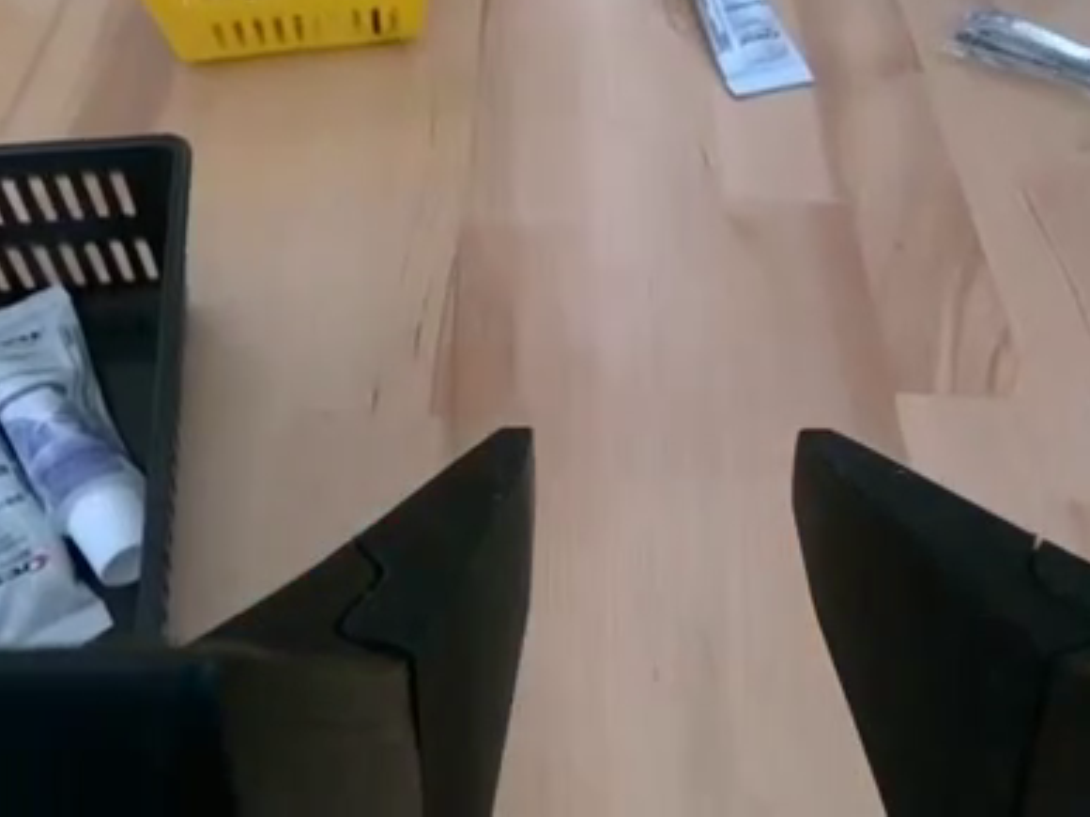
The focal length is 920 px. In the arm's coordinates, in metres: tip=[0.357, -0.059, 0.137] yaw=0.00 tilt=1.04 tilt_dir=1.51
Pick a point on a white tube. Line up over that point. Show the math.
White tube: pixel (12, 347)
Where the gripper would land: (574, 767)
Offset right in the image ≈ -0.156 m
Offset up in the image ≈ 0.095 m
Image right, in the arm's axes = (cos(yaw), sin(yaw)) = (cos(0.00), sin(0.00)) = (1.000, 0.000)
Image up, in the arm's axes = (-sin(yaw), cos(yaw)) = (0.000, 1.000)
Move = offset right × image right + offset up × image up = -0.156 × (1.000, 0.000) + 0.095 × (0.000, 1.000) = (-0.156, 0.095) m
New position = tip + move = (0.357, -0.059) + (-0.156, 0.095) = (0.201, 0.036) m
Distance to move = √((-0.156)² + 0.095²) = 0.183 m
Already lined up (within 0.02 m)? 0.183 ≥ 0.02, so no
